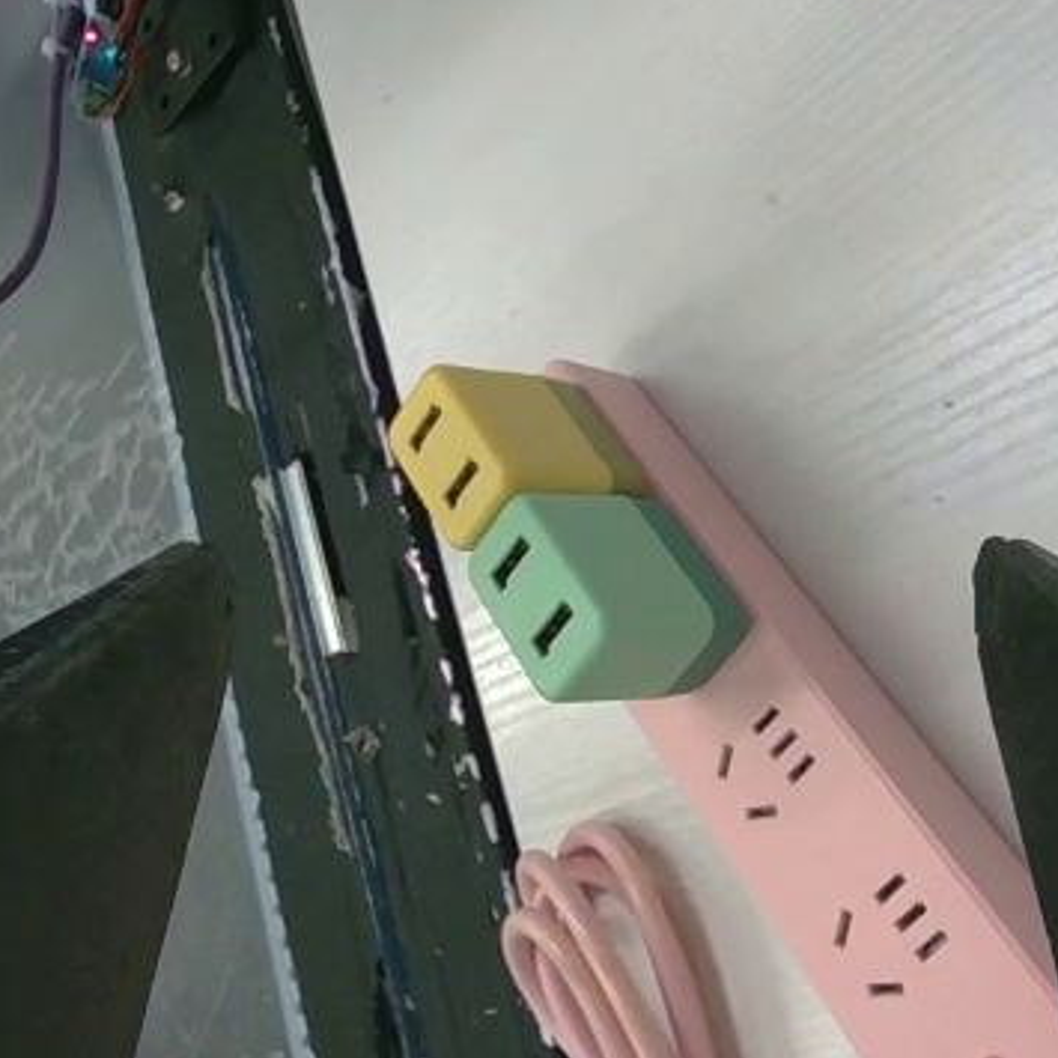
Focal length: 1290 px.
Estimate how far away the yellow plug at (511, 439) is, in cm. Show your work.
True size ≈ 4.7 cm
Edge pixels: (402, 473), (596, 414)
Size in pixels = √((596 - 402)² + (473 - 414)²) = 203 px
Distance from the camera = focal length × true size / size in pixels = 1290 × 4.7 / 203 = 29.9 cm
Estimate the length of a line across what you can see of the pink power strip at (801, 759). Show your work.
True size ≈ 4.7 cm
Edge pixels: (710, 822), (890, 700)
Size in pixels = √((890 - 710)² + (822 - 700)²) = 217 px
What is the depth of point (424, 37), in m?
0.41
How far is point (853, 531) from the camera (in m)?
0.29
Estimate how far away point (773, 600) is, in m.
0.29
